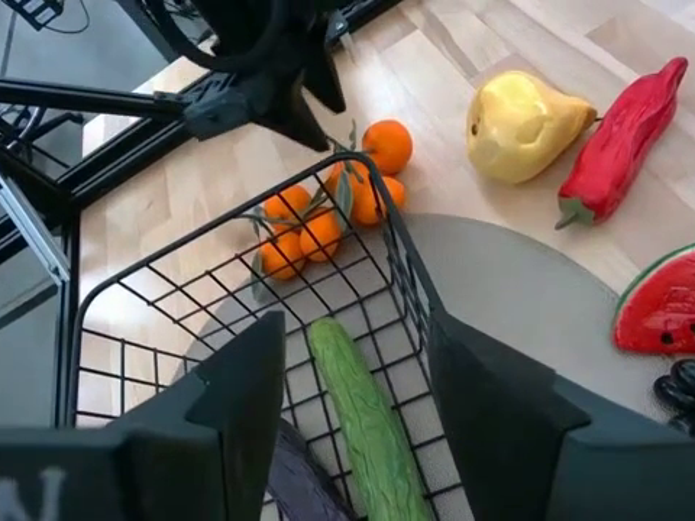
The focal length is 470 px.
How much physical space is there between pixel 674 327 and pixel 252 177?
38.8 centimetres

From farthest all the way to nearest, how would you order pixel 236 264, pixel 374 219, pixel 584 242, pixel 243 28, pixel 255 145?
pixel 255 145
pixel 236 264
pixel 374 219
pixel 584 242
pixel 243 28

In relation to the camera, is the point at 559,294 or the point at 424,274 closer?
the point at 424,274

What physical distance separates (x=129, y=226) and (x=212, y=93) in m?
0.332

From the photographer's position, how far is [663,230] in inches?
12.55

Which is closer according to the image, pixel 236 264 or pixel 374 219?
pixel 374 219

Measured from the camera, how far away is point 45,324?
0.525m

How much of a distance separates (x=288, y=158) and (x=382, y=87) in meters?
0.123

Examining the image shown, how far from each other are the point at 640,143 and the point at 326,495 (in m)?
0.316

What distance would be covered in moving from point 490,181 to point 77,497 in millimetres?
386

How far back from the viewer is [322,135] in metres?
0.352

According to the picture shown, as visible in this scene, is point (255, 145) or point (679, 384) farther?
point (255, 145)

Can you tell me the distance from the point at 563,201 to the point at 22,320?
2488 mm

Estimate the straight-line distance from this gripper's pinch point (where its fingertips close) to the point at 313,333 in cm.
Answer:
24.0

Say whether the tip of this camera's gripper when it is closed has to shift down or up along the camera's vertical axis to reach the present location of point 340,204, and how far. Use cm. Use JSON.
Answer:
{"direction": "up", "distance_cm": 6.3}

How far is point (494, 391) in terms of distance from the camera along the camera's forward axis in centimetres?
7.5

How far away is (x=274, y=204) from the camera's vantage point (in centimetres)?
40.2

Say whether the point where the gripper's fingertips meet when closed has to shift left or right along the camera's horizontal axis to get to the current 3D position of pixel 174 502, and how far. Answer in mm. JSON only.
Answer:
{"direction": "left", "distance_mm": 18}

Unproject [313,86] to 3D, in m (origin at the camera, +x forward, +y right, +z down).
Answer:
(0.374, -0.028, -0.142)

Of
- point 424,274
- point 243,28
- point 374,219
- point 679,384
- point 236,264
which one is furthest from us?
point 236,264

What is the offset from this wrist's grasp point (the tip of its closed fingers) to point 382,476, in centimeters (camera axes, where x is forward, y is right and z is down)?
(16.8, 2.0, 11.1)

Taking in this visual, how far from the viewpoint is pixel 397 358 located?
34.1 centimetres

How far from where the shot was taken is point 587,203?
1.046 ft

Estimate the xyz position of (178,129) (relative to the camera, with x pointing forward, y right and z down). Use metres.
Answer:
(0.567, -0.214, -0.166)

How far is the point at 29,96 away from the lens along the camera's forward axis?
472 millimetres

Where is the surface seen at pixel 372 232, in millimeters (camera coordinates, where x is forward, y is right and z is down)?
(400, 21, -24)

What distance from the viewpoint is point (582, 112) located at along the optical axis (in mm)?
352
